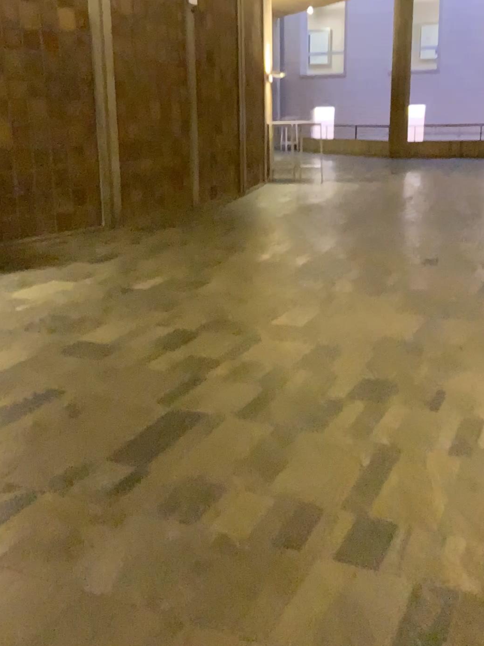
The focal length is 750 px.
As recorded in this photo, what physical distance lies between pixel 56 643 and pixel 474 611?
1199mm

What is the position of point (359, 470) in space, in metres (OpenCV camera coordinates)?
(0.48, 0.60, 3.08)

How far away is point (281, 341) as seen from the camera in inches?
186

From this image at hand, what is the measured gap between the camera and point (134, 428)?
11.5ft

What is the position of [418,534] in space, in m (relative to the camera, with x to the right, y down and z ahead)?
(0.61, 0.73, 2.63)

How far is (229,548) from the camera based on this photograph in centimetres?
258

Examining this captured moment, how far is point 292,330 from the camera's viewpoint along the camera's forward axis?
4928 mm

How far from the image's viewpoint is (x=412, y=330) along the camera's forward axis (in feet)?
16.0

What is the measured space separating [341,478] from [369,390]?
0.98m

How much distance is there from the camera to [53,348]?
467 centimetres

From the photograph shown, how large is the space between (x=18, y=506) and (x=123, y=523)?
1.44 feet

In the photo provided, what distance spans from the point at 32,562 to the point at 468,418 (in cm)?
207

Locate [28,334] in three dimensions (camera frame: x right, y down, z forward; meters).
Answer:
(-1.40, 0.07, 4.95)

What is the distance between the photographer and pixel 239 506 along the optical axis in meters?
2.84

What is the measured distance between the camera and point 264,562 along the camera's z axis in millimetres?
2491

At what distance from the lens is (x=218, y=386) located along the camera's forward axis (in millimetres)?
4013
